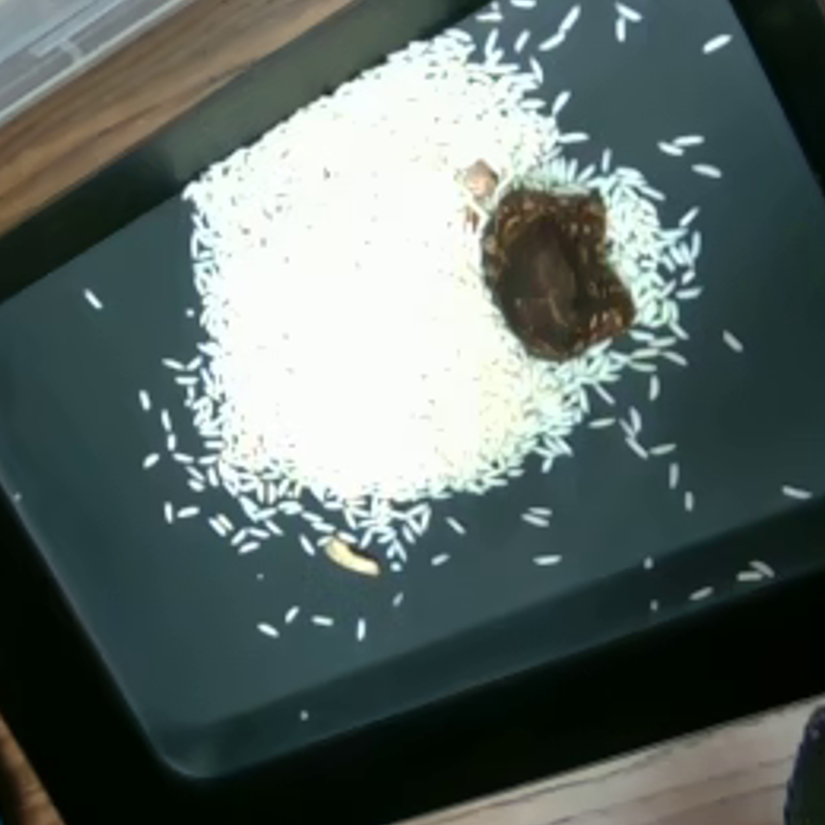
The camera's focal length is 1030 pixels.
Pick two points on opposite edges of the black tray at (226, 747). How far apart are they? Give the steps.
Physical size ≈ 20.4 cm
Opposite edges: (254, 68), (599, 758)
Apparent size = √((599 − 254)² + (758 − 68)²) = 771 px
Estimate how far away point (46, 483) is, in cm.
32.7
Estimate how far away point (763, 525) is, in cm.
26.5
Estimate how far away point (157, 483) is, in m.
0.314
